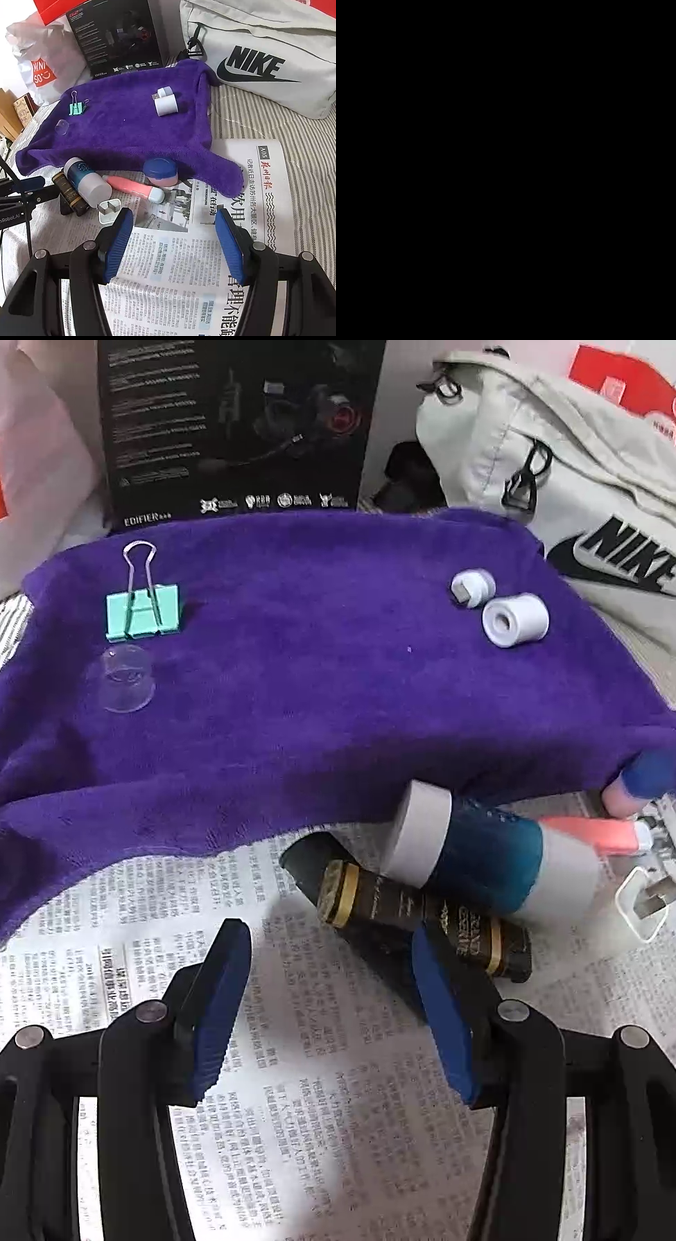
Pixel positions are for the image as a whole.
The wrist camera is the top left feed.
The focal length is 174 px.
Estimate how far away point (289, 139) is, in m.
0.21
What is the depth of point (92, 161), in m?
0.22
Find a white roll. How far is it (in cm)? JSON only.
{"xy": [166, 105], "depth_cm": 24.8}
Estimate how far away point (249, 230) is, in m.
0.16
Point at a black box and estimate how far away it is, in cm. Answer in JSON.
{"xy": [116, 31], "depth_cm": 29.7}
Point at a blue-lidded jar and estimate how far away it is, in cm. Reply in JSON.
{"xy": [160, 171], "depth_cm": 17.9}
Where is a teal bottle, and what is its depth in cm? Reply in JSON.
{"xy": [87, 179], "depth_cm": 18.7}
